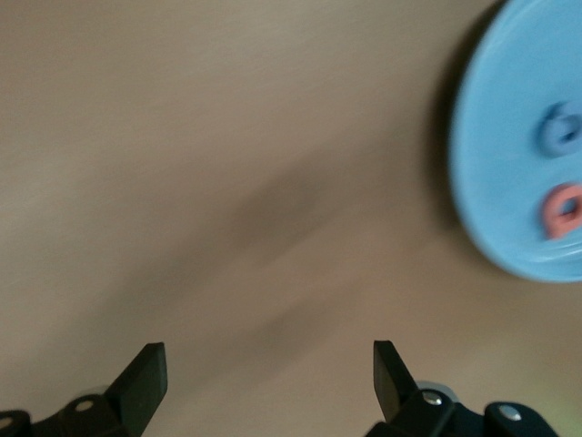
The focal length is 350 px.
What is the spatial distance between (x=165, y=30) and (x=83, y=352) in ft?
0.65

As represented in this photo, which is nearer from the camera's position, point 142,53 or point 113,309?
point 142,53

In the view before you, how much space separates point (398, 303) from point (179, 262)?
0.490 feet

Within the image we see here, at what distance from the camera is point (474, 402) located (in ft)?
0.93

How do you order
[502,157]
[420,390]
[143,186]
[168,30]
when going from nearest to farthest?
[420,390] → [168,30] → [143,186] → [502,157]

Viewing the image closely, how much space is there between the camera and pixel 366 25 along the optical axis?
7.43 inches

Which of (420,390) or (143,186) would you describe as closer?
(420,390)

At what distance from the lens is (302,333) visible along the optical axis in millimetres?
241

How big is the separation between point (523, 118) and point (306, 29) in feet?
0.47

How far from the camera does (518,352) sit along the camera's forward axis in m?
0.28

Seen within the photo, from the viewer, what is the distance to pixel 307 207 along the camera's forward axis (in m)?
0.21

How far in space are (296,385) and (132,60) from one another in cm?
23.1

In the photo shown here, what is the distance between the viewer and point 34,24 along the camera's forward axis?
16.8 cm

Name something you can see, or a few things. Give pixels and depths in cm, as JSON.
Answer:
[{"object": "blue capital", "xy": [556, 127], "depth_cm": 21.6}, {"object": "blue plate", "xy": [509, 154], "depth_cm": 21.9}]

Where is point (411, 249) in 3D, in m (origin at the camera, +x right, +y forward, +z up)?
(0.078, 0.233, -0.020)

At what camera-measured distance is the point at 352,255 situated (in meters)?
0.23

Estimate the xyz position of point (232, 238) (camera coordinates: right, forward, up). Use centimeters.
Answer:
(-3.7, 21.3, -1.2)

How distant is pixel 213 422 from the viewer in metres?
0.25
